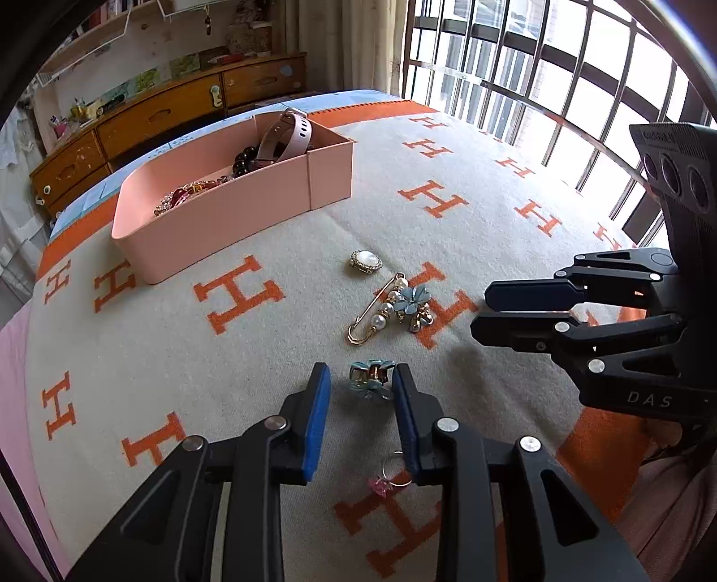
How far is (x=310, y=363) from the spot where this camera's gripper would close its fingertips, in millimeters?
23

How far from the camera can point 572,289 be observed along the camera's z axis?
11.6 centimetres

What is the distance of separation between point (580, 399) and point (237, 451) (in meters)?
0.124

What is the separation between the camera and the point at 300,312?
0.149 metres

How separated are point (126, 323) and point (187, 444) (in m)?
0.132

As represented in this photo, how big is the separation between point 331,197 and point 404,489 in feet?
0.642

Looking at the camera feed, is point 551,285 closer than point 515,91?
Yes

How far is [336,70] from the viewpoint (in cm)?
73.4

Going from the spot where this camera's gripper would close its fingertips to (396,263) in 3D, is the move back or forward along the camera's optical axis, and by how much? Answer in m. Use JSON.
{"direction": "forward", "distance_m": 0.041}

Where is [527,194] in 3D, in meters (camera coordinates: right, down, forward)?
(0.187, -0.120, 0.242)

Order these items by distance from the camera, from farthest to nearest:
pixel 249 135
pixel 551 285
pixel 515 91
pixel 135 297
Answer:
pixel 515 91, pixel 249 135, pixel 135 297, pixel 551 285

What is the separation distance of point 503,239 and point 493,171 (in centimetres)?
12.8

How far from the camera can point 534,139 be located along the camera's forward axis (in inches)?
21.13

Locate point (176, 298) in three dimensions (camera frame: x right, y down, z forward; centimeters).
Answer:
(-11.6, -0.3, 15.0)

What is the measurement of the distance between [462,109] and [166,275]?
0.920 m

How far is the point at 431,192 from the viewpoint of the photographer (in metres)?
0.222

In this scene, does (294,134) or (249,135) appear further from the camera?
(249,135)

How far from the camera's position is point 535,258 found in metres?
0.185

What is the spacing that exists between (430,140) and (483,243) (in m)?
0.195

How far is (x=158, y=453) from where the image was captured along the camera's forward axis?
9.8 cm

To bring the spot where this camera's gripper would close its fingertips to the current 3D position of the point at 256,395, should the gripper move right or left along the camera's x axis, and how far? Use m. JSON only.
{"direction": "left", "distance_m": 0.048}

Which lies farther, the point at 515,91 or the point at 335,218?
the point at 515,91

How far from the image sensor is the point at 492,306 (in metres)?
0.155

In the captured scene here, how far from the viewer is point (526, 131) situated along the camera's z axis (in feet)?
1.785

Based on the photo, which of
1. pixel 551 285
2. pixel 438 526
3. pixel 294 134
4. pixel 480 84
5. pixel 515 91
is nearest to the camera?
pixel 438 526

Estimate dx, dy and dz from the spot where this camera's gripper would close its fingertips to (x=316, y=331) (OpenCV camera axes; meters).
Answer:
(-0.021, -0.020, 0.013)

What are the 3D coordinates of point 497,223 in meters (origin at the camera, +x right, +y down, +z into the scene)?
(0.118, -0.068, 0.205)
